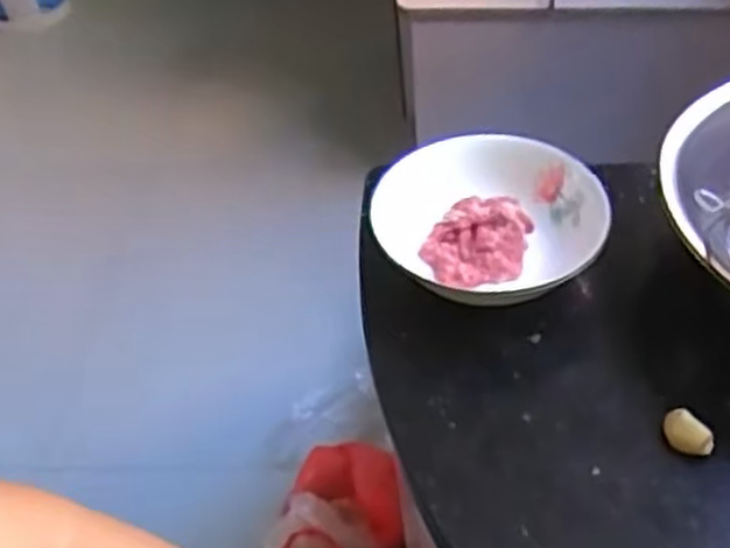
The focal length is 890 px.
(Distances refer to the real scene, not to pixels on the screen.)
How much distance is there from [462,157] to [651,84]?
1106 mm

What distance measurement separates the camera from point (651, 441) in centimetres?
56.2

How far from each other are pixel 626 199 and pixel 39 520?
20.66 inches

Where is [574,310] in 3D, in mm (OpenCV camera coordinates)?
(154, 27, 639)

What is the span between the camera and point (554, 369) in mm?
616

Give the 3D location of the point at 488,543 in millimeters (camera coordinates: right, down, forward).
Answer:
(73, 160, 519)

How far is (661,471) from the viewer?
542 millimetres

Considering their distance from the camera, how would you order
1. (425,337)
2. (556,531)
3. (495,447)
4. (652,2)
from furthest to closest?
(652,2) > (425,337) > (495,447) > (556,531)

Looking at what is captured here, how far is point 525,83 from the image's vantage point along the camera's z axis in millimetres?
1744

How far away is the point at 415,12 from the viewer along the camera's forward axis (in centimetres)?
166.6

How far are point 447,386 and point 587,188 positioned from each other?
0.190 m

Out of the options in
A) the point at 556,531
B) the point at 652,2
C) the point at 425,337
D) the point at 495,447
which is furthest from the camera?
the point at 652,2

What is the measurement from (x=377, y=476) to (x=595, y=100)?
856 mm

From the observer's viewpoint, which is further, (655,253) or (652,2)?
(652,2)

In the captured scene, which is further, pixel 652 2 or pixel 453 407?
pixel 652 2

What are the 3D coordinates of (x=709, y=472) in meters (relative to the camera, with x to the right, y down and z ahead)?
(0.217, 0.125, 0.535)

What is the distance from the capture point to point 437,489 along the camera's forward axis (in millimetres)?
553

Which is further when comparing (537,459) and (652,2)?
(652,2)

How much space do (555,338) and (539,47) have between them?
3.834ft

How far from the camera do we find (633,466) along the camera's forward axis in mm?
547

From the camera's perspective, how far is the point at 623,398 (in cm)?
59.2

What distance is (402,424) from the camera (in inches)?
23.43

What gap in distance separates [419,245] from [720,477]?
0.911 feet
